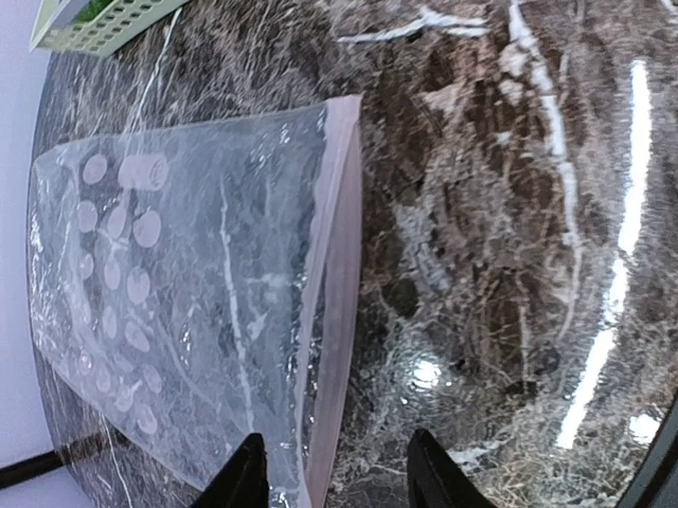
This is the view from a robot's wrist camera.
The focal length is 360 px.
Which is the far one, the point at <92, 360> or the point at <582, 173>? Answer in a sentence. The point at <92, 360> is the more distant one.
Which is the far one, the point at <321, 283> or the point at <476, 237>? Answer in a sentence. The point at <321, 283> is the more distant one.
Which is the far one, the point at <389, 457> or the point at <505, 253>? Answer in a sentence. The point at <389, 457> is the more distant one.
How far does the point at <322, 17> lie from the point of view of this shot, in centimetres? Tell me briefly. About 15.8 cm.
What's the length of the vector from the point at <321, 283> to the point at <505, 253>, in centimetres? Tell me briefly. Close to 8.3 cm.
